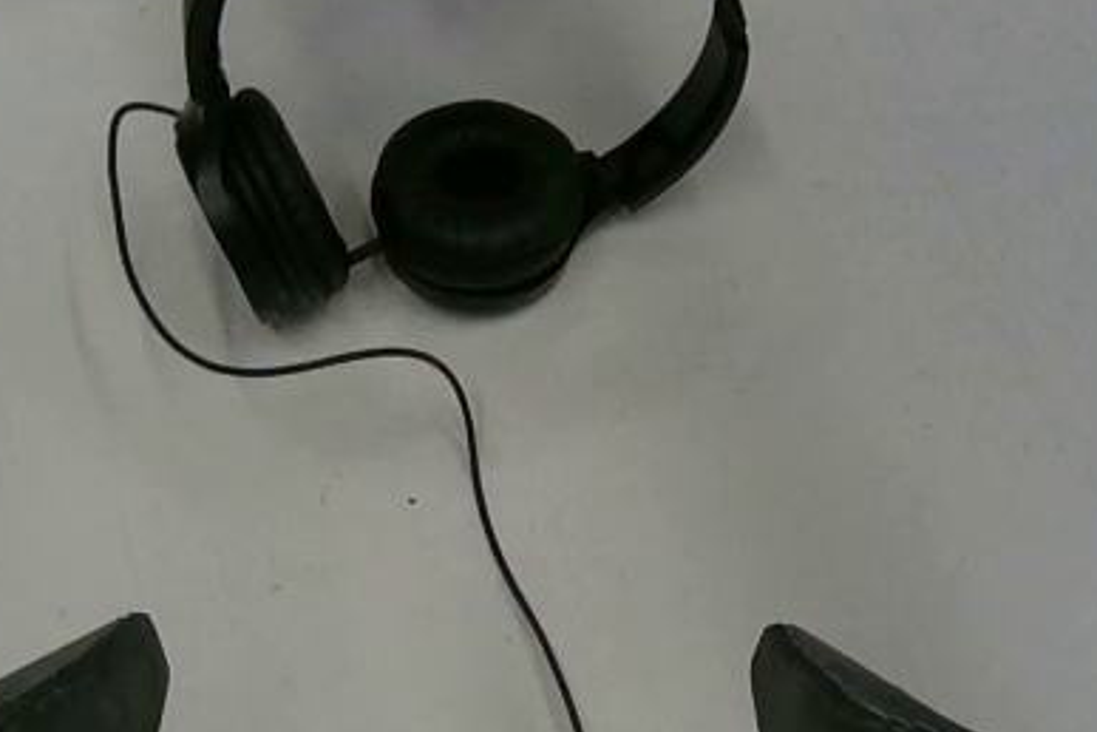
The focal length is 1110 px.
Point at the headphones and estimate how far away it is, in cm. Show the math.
Position in the image: (486, 197)
Edge pixels: (188, 78), (744, 78)
Span in the image = 744 − 188 = 556 px
Physical span ≈ 16.6 cm
Depth = focal length × physical span ÷ span in the image = 1110 × 16.6 ÷ 556 = 33.1 cm
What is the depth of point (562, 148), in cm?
36.3
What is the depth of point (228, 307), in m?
0.379
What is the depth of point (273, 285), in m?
0.346
